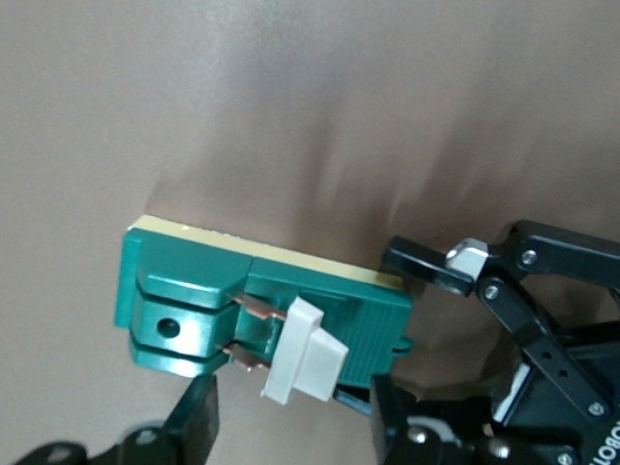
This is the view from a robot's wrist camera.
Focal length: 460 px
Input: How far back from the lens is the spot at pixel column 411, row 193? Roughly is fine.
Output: 194 mm
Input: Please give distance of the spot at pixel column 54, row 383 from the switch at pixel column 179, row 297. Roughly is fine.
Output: 118 mm
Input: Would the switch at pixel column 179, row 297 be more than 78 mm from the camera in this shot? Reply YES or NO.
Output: YES
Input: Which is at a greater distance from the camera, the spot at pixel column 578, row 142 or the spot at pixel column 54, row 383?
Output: the spot at pixel column 54, row 383
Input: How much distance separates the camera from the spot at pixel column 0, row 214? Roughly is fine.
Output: 201 mm
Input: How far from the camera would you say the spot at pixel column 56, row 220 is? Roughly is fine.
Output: 201 mm
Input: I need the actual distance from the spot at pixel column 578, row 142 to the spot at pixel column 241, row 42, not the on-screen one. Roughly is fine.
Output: 143 mm
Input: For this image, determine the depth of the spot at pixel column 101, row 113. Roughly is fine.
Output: 186 mm
